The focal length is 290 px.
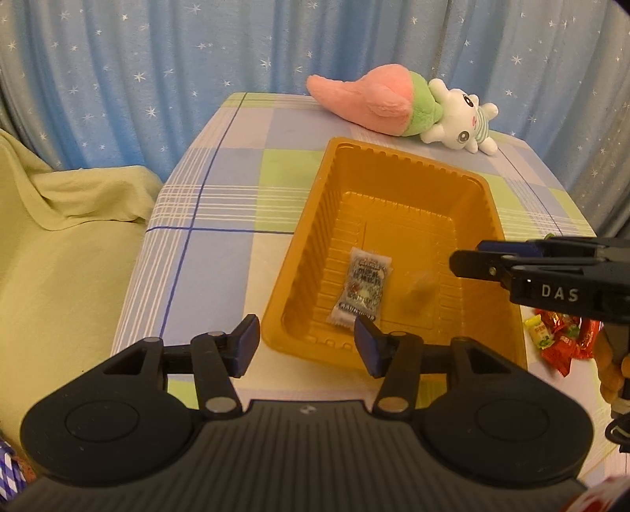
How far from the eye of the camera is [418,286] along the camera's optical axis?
0.969 feet

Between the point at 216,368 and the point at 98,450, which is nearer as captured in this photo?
the point at 98,450

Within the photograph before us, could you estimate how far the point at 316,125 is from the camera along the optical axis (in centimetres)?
50.8

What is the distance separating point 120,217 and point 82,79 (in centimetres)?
46.7

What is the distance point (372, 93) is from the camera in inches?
16.66

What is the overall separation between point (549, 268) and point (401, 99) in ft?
1.27

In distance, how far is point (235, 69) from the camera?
1.979 feet

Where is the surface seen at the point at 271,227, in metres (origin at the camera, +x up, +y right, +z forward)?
(0.025, -0.042, 0.336)

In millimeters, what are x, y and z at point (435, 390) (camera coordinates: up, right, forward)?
(-123, 111, 218)

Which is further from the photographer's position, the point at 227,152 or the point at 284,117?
the point at 284,117

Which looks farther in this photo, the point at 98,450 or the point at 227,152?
the point at 227,152

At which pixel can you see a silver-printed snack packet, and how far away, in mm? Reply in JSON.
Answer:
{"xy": [362, 289], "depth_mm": 264}

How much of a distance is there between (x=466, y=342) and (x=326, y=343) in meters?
0.18

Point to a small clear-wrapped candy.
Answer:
(419, 287)

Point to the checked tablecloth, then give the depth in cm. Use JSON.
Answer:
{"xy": [236, 189], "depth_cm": 37.3}

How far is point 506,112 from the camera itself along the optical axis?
24.19 inches

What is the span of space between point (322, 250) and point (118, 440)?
26.0 cm

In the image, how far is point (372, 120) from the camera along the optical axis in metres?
0.47

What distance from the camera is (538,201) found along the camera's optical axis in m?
0.43

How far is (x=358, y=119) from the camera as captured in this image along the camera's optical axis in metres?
0.49
